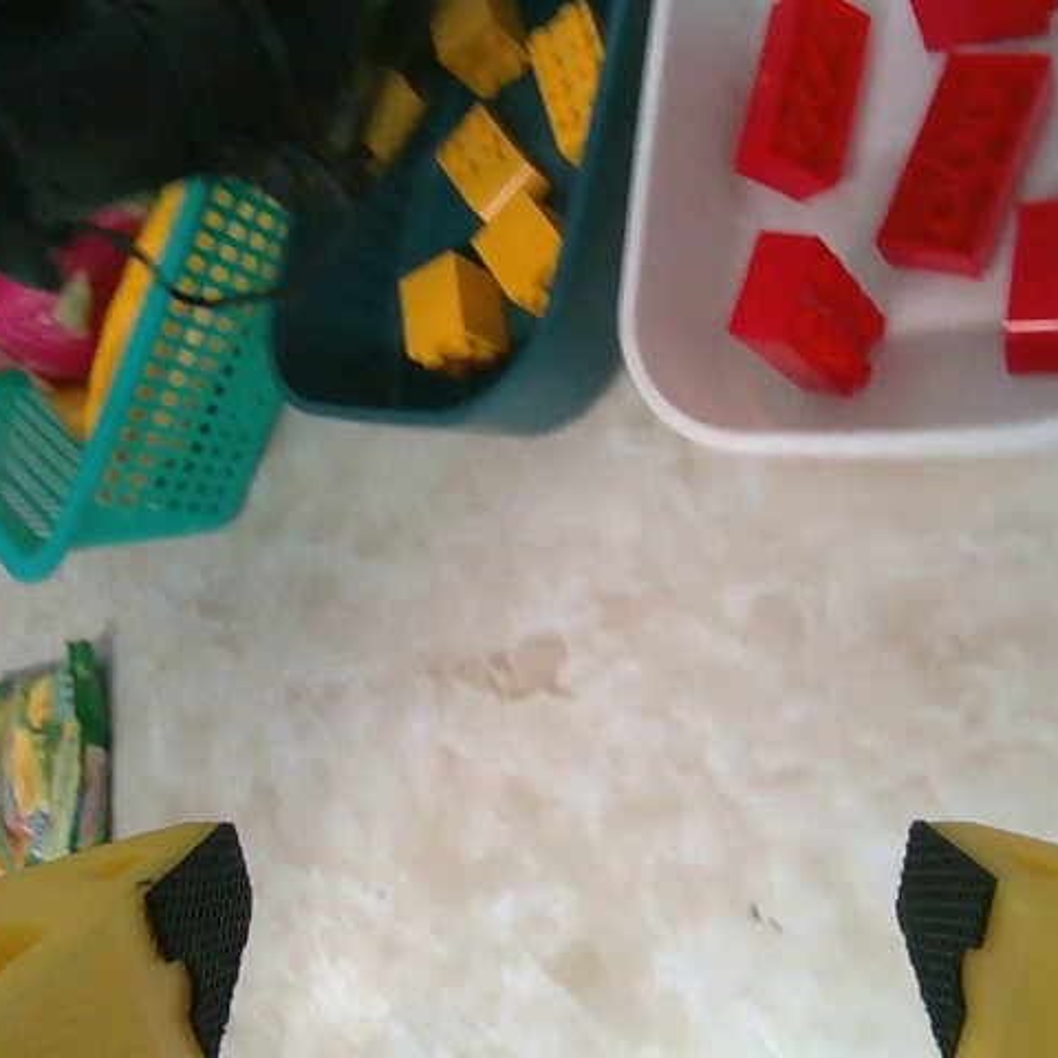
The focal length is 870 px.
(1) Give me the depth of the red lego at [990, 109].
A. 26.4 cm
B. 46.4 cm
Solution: A. 26.4 cm
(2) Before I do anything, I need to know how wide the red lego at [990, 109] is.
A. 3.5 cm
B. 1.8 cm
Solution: A. 3.5 cm
